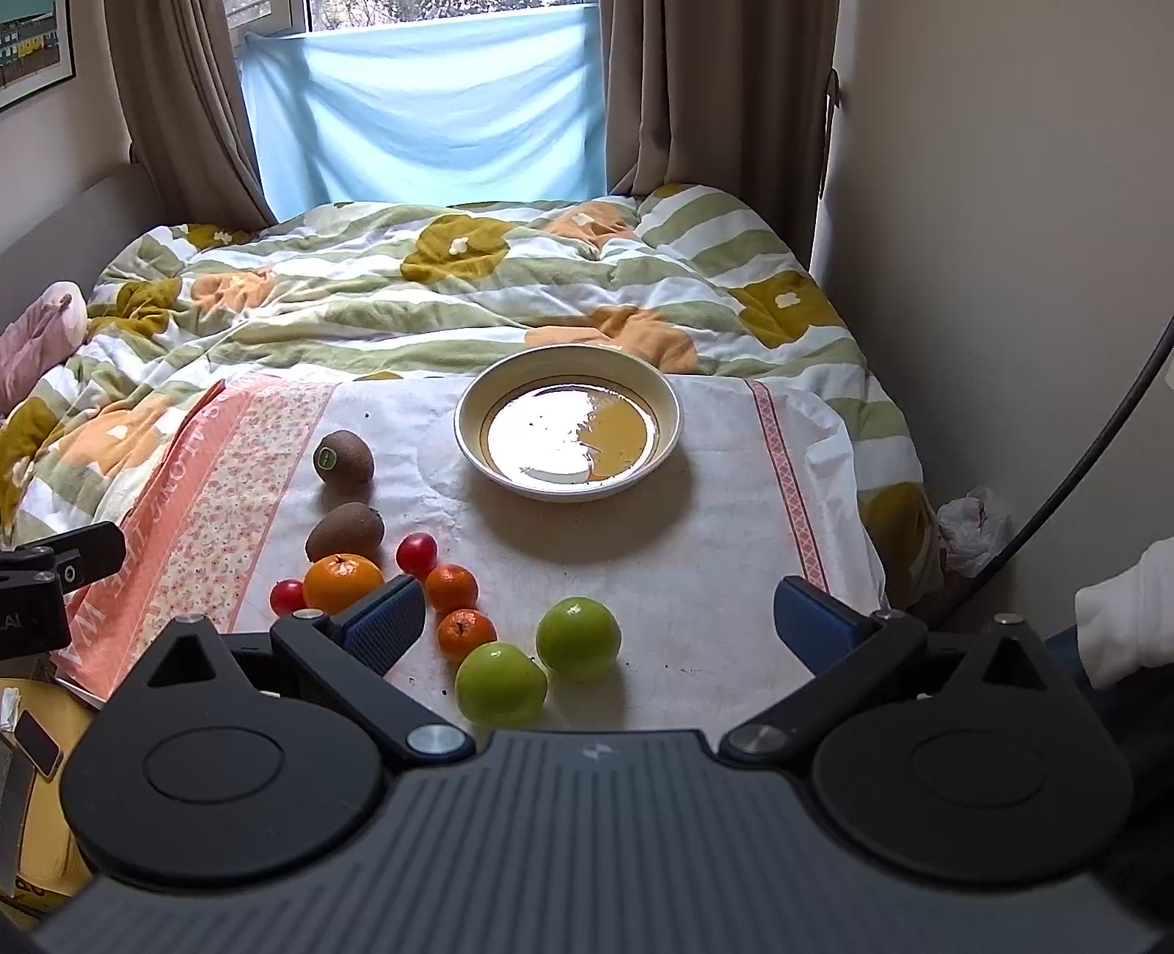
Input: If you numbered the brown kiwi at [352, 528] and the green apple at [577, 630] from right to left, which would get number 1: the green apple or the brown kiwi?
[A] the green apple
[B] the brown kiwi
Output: A
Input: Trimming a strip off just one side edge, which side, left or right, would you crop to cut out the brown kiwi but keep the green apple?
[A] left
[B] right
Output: A
